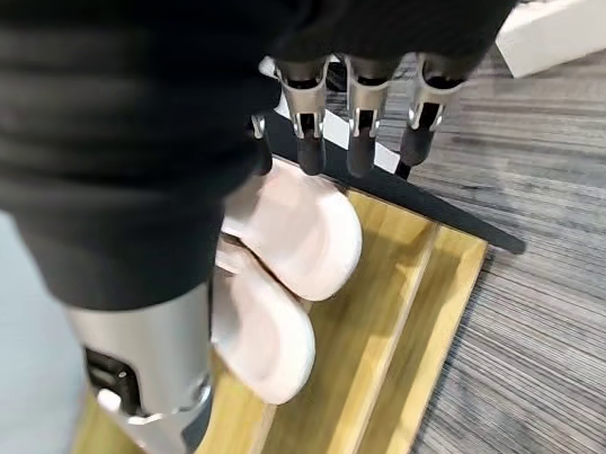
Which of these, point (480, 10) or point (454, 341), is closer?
point (480, 10)

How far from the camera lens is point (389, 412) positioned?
57.5 cm

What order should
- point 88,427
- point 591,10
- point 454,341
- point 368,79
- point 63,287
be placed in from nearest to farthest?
point 63,287 → point 368,79 → point 88,427 → point 591,10 → point 454,341

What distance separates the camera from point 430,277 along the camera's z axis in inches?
22.37

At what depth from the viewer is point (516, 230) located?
591 mm

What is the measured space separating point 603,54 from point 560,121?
0.110 metres

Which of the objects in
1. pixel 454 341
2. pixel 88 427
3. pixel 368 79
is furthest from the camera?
pixel 454 341

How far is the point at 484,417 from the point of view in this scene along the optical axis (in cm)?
56.6

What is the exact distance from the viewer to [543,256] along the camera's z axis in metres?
0.558

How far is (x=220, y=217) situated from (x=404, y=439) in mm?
634

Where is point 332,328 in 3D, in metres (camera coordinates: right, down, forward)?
(0.041, 0.136, 0.467)

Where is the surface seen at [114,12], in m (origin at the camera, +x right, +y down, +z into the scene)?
(-0.021, -0.023, 0.039)

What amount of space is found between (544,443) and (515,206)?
0.364m

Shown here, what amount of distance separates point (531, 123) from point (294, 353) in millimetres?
595

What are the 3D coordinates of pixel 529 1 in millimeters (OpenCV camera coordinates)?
(319, -316, 507)

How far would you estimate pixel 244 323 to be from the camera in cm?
28.9

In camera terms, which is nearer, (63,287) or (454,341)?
(63,287)

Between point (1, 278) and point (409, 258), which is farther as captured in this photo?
point (409, 258)

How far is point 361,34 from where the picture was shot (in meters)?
0.070

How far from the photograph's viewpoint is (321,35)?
0.226 ft

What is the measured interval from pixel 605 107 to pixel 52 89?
717 mm

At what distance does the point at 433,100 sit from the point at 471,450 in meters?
0.644

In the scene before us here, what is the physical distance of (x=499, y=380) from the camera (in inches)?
22.16
